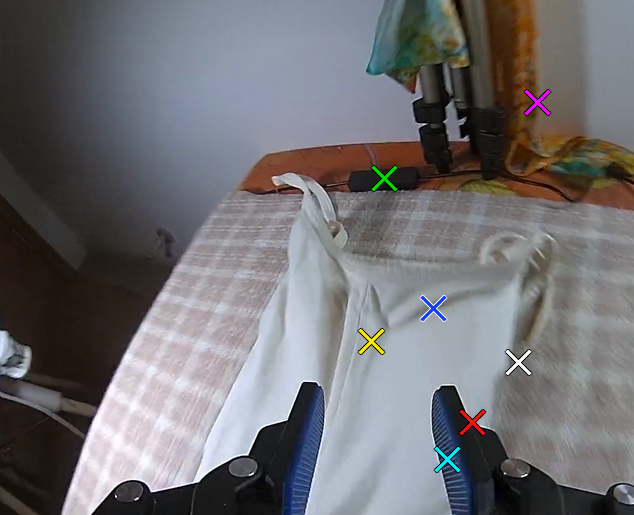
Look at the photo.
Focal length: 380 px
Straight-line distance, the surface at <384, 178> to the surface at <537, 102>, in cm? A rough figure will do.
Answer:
I get 16 centimeters.
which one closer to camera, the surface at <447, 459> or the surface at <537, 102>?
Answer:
That's the surface at <447, 459>.
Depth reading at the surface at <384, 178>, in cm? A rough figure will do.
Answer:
Depth: 36 centimeters.
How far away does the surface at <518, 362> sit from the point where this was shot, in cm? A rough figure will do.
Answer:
It's about 20 centimeters away.
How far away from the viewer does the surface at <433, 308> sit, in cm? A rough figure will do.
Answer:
Looks like 25 centimeters.
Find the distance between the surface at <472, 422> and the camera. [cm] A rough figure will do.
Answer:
19 centimeters from the camera.
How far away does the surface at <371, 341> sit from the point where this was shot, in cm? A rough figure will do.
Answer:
It's about 26 centimeters away.
